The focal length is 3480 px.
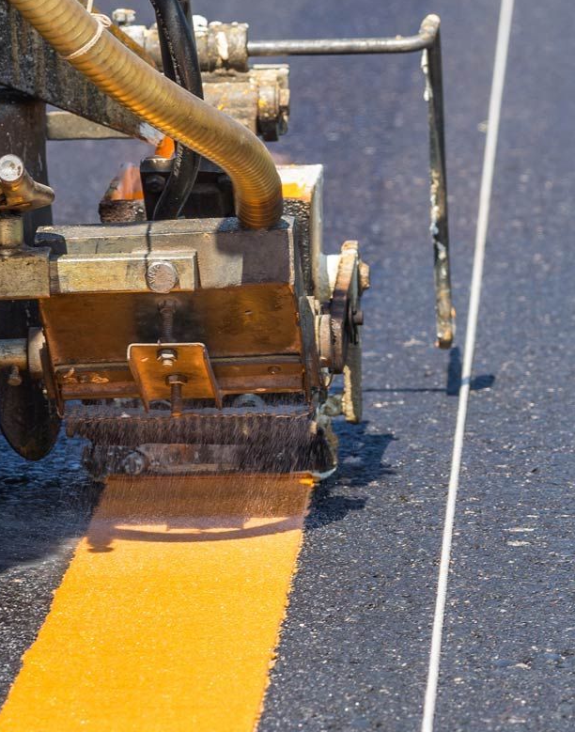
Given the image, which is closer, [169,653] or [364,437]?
[169,653]

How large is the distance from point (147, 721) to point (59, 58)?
228cm

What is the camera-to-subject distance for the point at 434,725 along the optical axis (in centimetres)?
586

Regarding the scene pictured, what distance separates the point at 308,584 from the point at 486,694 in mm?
1102

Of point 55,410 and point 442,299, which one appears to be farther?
point 442,299

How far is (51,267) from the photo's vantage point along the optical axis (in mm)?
6746

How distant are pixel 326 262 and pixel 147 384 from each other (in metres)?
1.31

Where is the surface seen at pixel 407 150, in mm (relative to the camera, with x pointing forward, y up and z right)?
(15112, 933, 520)

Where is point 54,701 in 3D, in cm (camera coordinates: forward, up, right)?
(610, -59, -41)

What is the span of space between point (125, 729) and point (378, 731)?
0.42 m

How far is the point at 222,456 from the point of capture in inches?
320

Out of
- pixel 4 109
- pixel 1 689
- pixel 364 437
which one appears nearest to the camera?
pixel 1 689

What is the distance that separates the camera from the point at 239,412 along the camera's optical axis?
774cm

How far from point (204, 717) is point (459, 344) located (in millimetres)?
4702

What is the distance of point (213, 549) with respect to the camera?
7.50 m

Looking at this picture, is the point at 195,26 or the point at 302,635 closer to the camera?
the point at 302,635

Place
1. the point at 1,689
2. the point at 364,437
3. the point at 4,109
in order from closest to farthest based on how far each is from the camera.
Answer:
the point at 1,689 < the point at 4,109 < the point at 364,437

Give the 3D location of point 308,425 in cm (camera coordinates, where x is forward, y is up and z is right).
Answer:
(796, -14, 5)

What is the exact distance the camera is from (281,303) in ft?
23.1

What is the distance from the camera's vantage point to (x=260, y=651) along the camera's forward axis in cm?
648

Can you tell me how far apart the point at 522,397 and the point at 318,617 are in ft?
9.42

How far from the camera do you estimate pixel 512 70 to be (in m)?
17.3

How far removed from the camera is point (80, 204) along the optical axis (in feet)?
45.3
